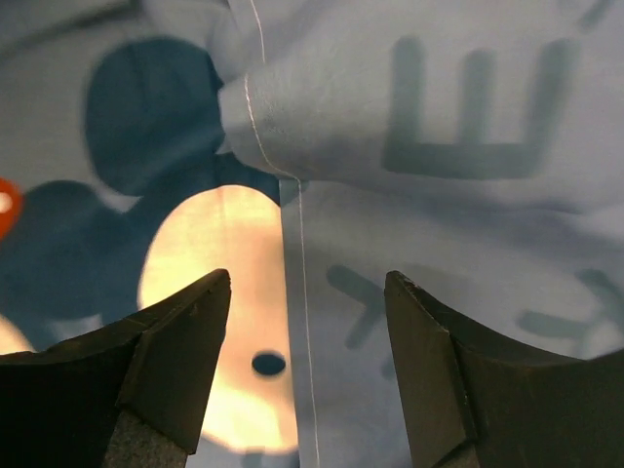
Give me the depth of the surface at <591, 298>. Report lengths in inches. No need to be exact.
roughly 7in
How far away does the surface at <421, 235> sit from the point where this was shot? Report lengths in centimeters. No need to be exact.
roughly 18cm
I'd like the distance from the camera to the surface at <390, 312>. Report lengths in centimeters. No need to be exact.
roughly 14cm
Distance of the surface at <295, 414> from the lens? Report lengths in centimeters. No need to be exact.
roughly 19cm
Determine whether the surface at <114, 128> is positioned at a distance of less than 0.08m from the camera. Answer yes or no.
no
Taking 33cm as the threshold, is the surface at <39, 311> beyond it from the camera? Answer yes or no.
no
